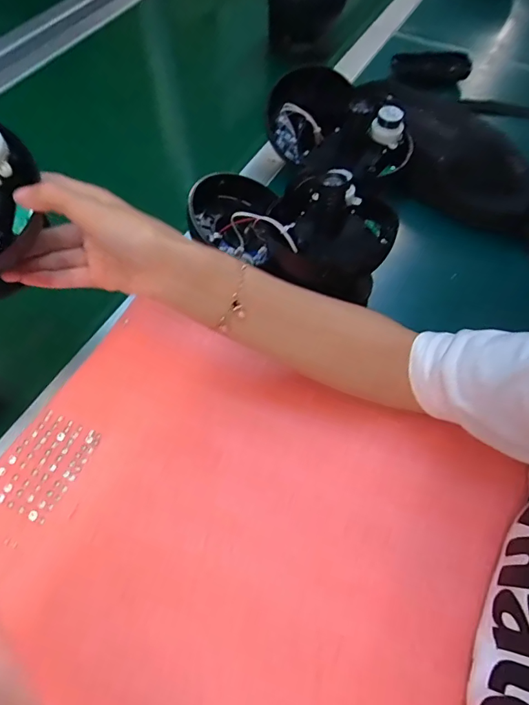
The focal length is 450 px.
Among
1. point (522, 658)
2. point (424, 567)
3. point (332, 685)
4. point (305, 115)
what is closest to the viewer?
point (522, 658)

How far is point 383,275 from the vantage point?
1.569 ft

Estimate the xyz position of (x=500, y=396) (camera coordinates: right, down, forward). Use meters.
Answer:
(0.149, 0.028, 0.292)

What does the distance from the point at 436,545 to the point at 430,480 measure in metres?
0.045

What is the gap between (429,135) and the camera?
1.639 feet

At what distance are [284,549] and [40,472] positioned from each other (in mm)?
200

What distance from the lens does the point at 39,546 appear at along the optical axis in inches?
12.89

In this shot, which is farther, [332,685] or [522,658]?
[332,685]

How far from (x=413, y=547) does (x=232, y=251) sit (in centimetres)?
29.8

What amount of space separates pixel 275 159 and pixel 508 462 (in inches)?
16.33

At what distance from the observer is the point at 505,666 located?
0.268 metres

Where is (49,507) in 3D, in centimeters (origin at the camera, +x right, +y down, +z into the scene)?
(-16.4, 11.8, 34.4)

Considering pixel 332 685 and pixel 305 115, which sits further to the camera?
pixel 305 115

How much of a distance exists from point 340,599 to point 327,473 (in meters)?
0.086

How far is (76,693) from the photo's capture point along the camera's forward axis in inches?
10.65

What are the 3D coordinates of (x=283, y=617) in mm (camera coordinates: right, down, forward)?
(13, 182, 317)

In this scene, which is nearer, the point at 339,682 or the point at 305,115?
the point at 339,682

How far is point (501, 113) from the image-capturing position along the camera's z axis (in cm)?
59.9

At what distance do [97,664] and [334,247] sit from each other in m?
0.344

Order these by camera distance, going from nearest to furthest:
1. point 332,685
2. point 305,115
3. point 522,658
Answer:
point 522,658, point 332,685, point 305,115

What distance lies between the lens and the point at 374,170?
444 mm

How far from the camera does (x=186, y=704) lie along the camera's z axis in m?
0.283

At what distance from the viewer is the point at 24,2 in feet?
4.115
